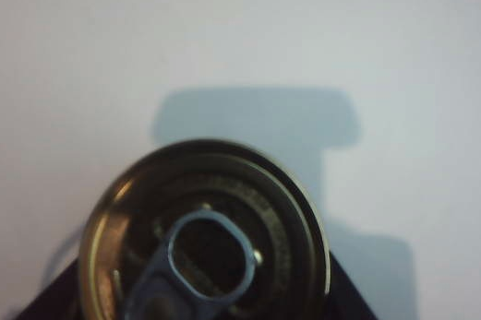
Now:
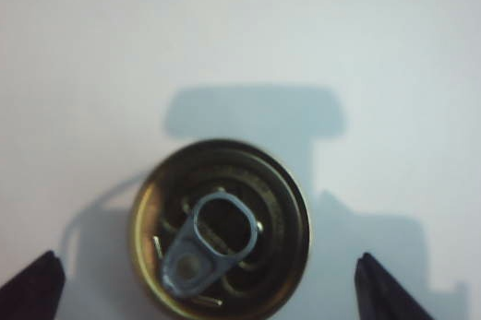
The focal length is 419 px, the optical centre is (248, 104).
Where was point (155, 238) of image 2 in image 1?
[115, 273]
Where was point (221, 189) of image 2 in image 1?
[206, 206]
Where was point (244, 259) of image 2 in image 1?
[236, 303]
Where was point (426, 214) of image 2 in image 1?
[464, 240]
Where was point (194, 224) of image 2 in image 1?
[168, 254]
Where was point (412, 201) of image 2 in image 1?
[445, 224]
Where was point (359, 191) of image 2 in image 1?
[380, 210]
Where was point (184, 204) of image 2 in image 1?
[156, 226]
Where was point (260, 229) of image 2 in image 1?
[259, 260]
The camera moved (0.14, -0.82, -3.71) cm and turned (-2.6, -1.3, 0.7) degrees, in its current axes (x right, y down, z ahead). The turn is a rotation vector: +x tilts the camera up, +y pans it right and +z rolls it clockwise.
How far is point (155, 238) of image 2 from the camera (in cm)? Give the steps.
Match in image 1: (115, 273)
Lens distortion: small
Corrected for the turn = (115, 273) rotated by (2.6, 1.3, -0.7) degrees = (129, 252)
Shift in x = 129 − 155 = -26 px
Pixels from centre = 129 − 248 = -119 px
Depth = (focal length × move right − pixels from centre × move ahead) / shift = (419 × 0.14 − (-119) × (-3.71)) / (-26) = (58.66 − 441.49) / (-26) = -382.83 / (-26) = 14.7 cm
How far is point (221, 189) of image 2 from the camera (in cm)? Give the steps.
Match in image 1: (206, 206)
Lens distortion: small
Corrected for the turn = (206, 206) rotated by (2.6, 1.3, -0.7) degrees = (217, 186)
Shift in x = 217 − 221 = -4 px, too small to triangulate
Depth ≈ 15.6 cm
